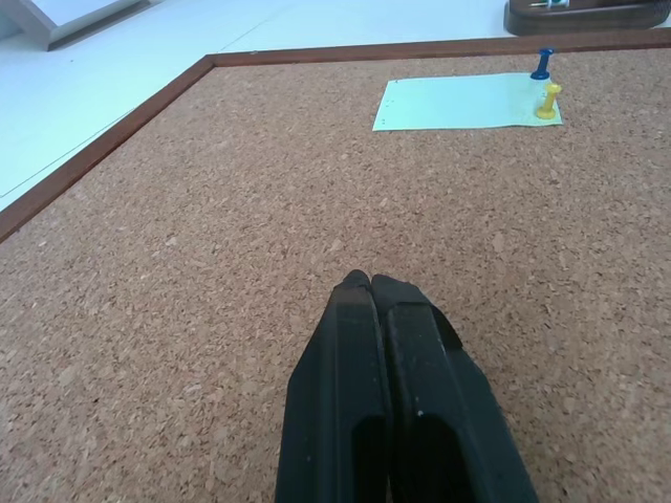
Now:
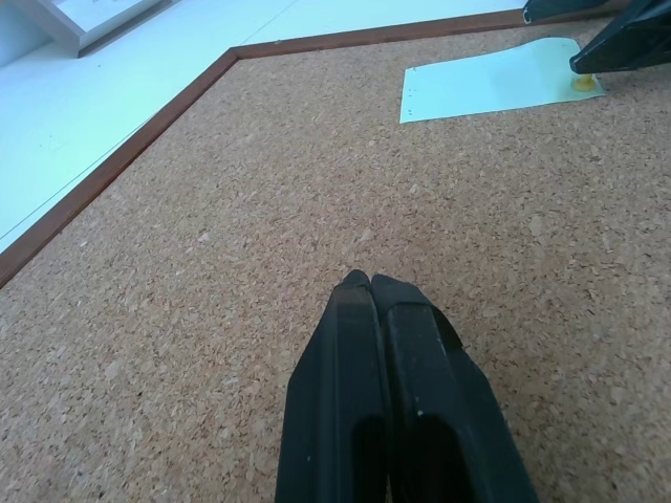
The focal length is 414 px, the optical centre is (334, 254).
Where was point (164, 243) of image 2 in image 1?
[129, 246]
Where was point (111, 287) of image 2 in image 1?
[70, 289]
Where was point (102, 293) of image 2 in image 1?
[60, 295]
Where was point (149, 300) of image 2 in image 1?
[110, 303]
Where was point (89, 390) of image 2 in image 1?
[40, 396]
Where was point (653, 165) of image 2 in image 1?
[605, 190]
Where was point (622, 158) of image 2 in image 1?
[578, 183]
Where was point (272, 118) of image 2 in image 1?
[246, 127]
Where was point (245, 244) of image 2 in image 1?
[214, 250]
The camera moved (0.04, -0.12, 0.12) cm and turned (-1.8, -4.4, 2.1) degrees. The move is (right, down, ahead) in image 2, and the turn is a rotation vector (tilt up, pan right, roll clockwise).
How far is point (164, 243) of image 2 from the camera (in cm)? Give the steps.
In image 1: (129, 246)
Lens distortion: small
Without the rotation = (129, 246) rotated by (1.8, 4.4, -2.1) degrees = (167, 240)
Shift in x = 167 - 164 = 3 px, too small to triangulate
Estimated depth ≈ 15.8 cm
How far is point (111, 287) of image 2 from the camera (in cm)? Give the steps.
In image 1: (70, 289)
Lens distortion: small
Without the rotation = (70, 289) rotated by (1.8, 4.4, -2.1) degrees = (114, 283)
Shift in y = 283 - 287 = -4 px, too small to triangulate
Estimated depth ≈ 14.8 cm
